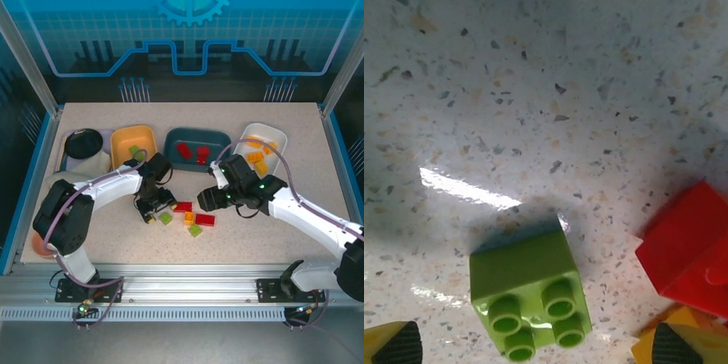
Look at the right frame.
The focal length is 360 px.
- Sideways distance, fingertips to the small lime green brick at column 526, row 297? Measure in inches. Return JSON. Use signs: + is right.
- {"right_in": -0.1}
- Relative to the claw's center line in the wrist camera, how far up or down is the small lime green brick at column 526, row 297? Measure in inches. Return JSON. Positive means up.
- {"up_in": 0.2}
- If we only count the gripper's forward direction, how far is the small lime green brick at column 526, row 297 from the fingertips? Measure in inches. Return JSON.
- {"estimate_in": 0.4}
